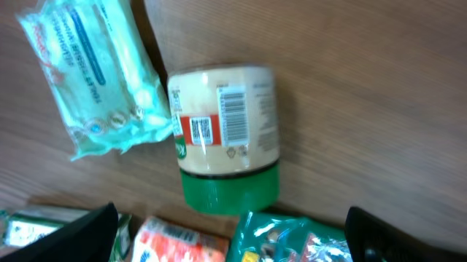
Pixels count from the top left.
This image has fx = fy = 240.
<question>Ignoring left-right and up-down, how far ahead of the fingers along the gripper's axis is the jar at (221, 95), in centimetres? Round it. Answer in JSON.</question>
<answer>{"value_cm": 5}</answer>
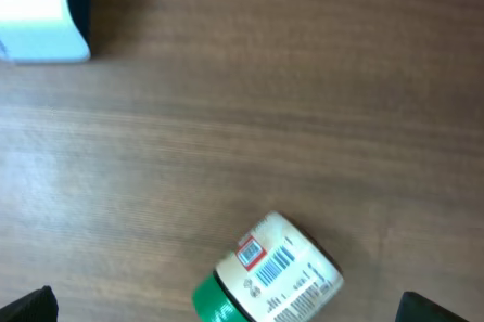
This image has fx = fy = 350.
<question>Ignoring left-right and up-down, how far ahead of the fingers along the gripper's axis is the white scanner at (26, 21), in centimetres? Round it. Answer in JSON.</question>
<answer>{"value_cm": 20}</answer>
